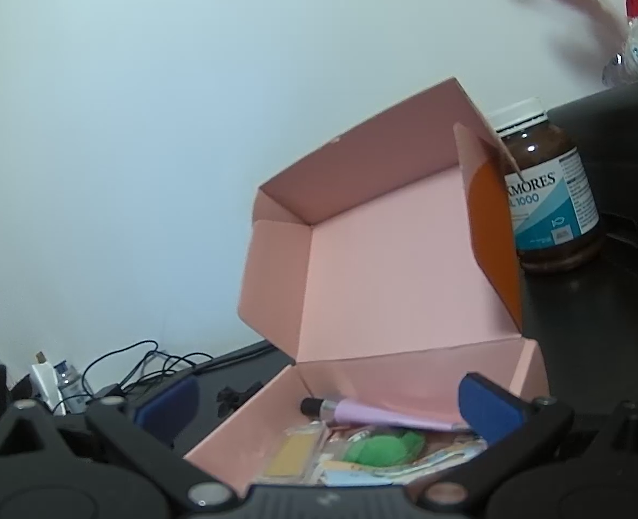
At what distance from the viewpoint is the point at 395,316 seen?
234mm

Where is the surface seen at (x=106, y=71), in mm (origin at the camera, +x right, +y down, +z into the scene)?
(-385, -347, 593)

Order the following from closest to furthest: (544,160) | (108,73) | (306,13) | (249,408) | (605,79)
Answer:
(249,408)
(544,160)
(605,79)
(306,13)
(108,73)

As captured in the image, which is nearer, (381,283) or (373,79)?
(381,283)

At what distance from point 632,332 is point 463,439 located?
5.59 inches

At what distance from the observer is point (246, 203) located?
23.30 inches

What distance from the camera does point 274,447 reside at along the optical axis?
9.55 inches

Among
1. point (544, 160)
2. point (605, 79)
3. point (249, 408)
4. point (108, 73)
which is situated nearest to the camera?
point (249, 408)

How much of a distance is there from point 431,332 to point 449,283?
30 mm

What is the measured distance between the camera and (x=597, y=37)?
41.3 cm

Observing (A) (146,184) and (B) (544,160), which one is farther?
(A) (146,184)

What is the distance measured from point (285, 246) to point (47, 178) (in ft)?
2.206

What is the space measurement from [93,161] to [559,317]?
29.30 inches

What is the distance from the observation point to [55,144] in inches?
25.68

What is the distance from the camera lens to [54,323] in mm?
755

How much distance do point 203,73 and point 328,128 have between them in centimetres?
22.3

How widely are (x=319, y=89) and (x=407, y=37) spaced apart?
0.482ft

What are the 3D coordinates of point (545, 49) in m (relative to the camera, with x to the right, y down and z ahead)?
(0.317, -0.303, 0.442)

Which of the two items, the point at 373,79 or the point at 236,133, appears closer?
the point at 373,79

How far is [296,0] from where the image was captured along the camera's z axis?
505 millimetres

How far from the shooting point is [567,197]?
0.306 m

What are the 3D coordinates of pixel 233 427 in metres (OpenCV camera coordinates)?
(-0.055, 0.106, 0.232)

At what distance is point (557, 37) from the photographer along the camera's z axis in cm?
43.2
